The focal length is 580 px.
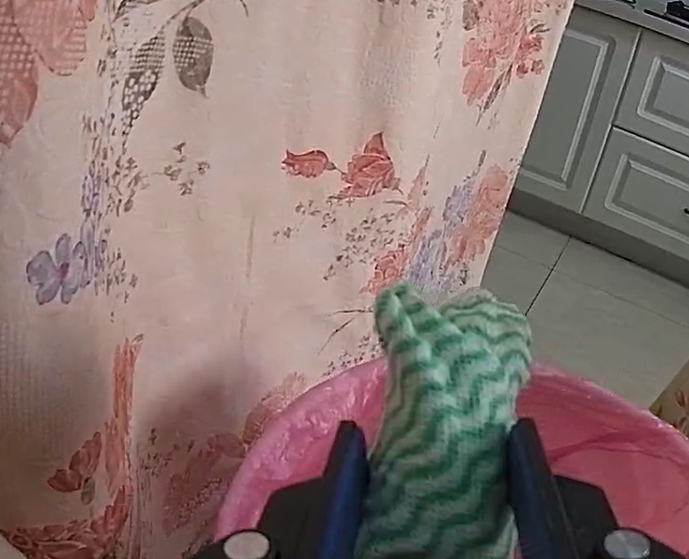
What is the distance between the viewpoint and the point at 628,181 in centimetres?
163.2

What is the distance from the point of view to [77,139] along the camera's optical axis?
145 millimetres

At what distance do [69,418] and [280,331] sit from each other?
194 millimetres

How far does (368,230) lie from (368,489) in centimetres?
27.6

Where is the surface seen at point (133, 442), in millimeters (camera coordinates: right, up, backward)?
(-96, -71, -241)

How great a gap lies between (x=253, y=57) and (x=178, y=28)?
0.151 ft

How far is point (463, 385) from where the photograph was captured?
0.384 ft

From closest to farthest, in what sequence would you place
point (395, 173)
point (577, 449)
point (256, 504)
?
1. point (256, 504)
2. point (577, 449)
3. point (395, 173)

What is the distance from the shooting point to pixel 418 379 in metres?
0.117

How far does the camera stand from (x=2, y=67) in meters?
0.113

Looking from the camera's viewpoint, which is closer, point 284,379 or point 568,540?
point 568,540

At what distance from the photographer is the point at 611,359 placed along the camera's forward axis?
1.352m

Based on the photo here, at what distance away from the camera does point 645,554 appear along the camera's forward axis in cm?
6.5

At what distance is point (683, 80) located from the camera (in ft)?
4.594

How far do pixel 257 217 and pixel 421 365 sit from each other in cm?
19.1

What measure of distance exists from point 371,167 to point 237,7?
15.5 cm

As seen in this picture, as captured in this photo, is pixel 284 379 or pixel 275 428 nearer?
pixel 275 428

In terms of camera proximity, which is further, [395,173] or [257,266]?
[395,173]

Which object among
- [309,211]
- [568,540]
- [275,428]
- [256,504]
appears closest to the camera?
[568,540]

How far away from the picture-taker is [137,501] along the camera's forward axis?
22.8 centimetres

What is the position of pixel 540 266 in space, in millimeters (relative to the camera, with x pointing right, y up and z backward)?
(586, 40, -1671)

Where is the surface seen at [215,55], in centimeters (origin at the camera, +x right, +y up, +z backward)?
(-5.4, 8.9, -21.6)

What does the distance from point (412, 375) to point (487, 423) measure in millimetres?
18
